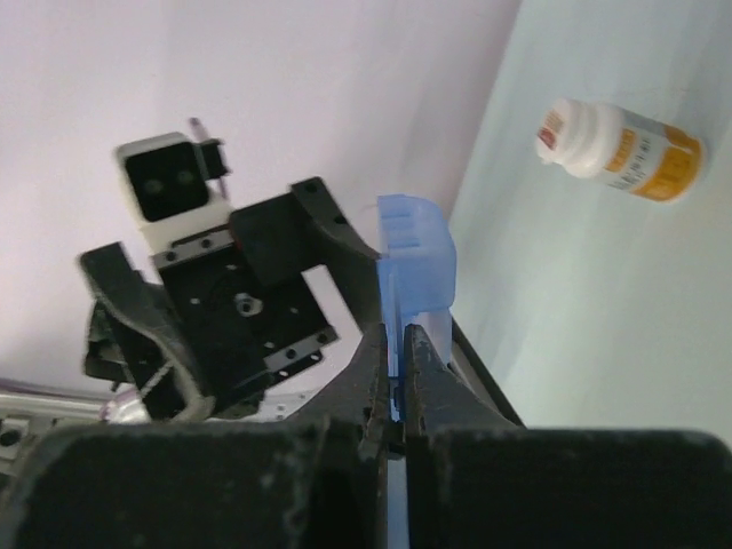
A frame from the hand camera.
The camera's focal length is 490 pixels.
A grasp on the white round plastic bottle at x=613, y=148 requires a jaw opening of about 46 millimetres.
The longest side of the white round plastic bottle at x=613, y=148 is approximately 109 millimetres.
The white round plastic bottle at x=613, y=148 is at a depth of 303 millimetres.
